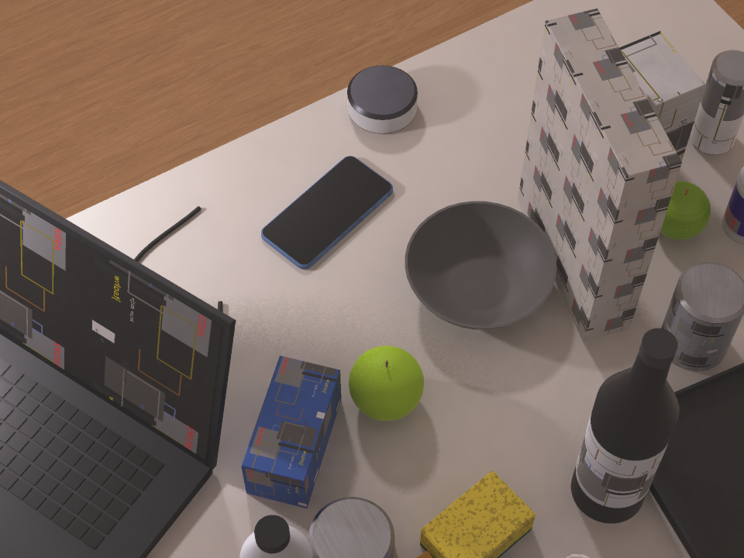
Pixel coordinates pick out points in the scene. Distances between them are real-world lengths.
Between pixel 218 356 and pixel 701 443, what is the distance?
0.519m

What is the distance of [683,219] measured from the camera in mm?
1531

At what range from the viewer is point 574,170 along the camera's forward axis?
138.3 centimetres

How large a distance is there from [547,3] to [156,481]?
0.811 m

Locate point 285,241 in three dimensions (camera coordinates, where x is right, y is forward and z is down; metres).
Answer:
(-0.099, 1.566, -0.043)

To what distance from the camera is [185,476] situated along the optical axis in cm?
140.6

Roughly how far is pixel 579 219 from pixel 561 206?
0.050 m

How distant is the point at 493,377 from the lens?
1.481 meters

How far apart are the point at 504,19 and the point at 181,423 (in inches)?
27.73

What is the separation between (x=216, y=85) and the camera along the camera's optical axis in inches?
100.86

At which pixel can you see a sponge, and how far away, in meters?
(479, 522), 1.351 meters

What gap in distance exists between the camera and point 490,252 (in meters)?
1.562

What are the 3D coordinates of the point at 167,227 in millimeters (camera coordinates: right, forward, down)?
(-236, 1586, -60)

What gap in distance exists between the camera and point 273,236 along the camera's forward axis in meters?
1.570

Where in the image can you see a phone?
(326,212)

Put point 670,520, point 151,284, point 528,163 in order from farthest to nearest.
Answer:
1. point 528,163
2. point 670,520
3. point 151,284

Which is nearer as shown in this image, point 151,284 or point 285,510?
point 151,284

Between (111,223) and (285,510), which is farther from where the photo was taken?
(111,223)

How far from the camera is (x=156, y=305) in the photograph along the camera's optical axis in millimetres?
1310
